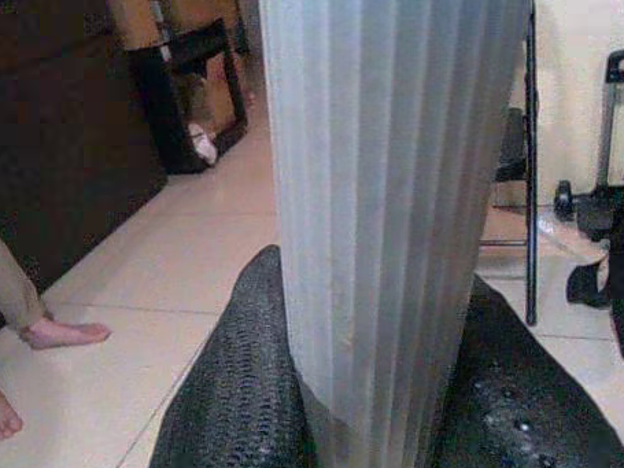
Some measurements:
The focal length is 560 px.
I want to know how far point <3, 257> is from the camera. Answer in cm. 138.1 centimeters
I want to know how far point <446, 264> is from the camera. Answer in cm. 5.6 centimeters
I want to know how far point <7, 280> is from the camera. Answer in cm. 138.5 centimeters
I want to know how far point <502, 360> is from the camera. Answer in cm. 6.9 centimeters
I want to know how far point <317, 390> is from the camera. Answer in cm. 6.4 centimeters
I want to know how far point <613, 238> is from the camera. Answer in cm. 115.5 centimeters
